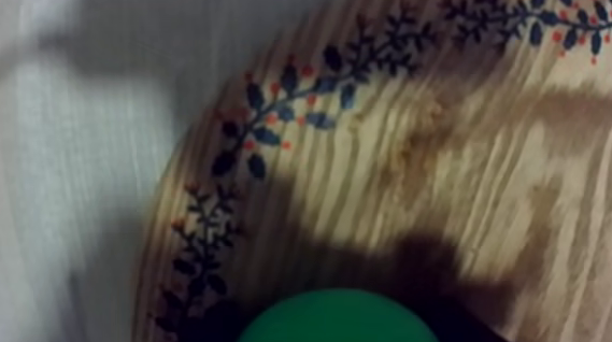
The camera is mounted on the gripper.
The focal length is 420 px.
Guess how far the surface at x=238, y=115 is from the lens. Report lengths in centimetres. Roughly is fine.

13

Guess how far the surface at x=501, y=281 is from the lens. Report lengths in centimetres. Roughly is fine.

13

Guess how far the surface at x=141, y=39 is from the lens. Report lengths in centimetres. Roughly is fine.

13

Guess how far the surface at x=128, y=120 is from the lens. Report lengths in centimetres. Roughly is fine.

13

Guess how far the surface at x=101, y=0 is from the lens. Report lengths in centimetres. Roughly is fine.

12

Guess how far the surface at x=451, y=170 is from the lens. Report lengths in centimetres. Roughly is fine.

13

